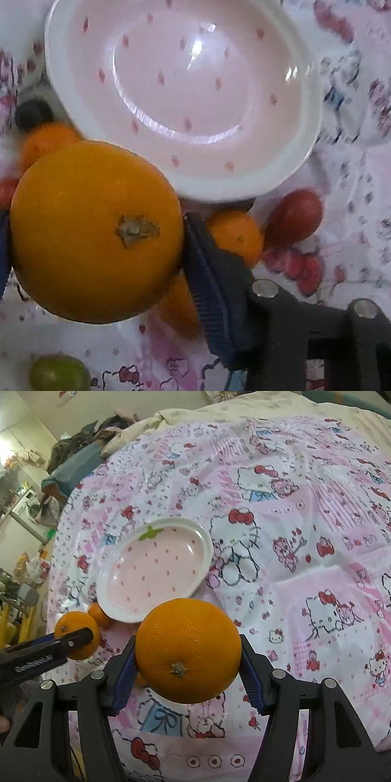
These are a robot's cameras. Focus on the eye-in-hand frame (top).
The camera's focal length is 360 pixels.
Comparing how far the pink plate at 305,125 and the orange at 96,231 are from the camera, the farther is the pink plate.
Measured from the camera, the spot at pixel 160,179 is 0.109 meters away.
From where the picture was taken, the spot at pixel 104,100 is about 0.211 meters away.
Relative to the camera, the spot at pixel 61,221 sits at a depth of 0.090 meters.
